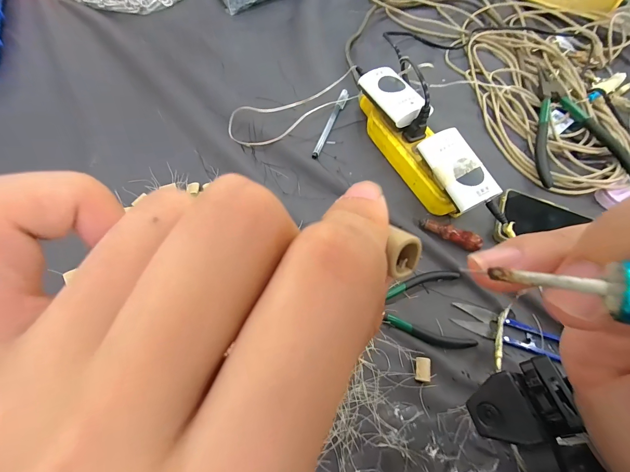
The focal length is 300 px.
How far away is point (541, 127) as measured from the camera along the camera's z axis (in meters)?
0.415

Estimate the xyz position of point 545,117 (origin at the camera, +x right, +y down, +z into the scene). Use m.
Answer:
(0.321, -0.166, 0.423)

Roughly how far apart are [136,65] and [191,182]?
10.00 inches

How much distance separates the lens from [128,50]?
0.487 m

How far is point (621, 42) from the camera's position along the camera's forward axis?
0.498 meters

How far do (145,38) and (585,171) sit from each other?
2.218ft

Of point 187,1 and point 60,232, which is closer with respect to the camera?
point 60,232

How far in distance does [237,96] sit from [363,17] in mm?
280

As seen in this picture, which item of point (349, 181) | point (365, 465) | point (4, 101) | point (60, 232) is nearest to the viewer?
point (60, 232)

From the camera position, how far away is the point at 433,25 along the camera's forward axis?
21.41 inches

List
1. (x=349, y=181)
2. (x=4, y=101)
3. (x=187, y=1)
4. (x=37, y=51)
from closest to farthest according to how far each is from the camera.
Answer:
(x=349, y=181)
(x=4, y=101)
(x=37, y=51)
(x=187, y=1)

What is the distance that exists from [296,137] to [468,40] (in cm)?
36.3

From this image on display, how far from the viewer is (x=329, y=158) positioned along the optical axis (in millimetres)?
402

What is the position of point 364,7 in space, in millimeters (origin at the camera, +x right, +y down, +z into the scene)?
(89, -413, 549)

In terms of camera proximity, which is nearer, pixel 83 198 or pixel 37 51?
pixel 83 198

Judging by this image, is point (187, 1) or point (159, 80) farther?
point (187, 1)

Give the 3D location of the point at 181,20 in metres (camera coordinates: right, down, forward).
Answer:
(-0.230, -0.373, 0.524)

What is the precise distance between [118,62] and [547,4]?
2.444 ft

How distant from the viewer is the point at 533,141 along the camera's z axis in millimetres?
419

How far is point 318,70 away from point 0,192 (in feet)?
1.643

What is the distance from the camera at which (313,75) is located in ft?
1.565

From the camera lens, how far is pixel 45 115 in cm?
41.8

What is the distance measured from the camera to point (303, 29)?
52.7 cm
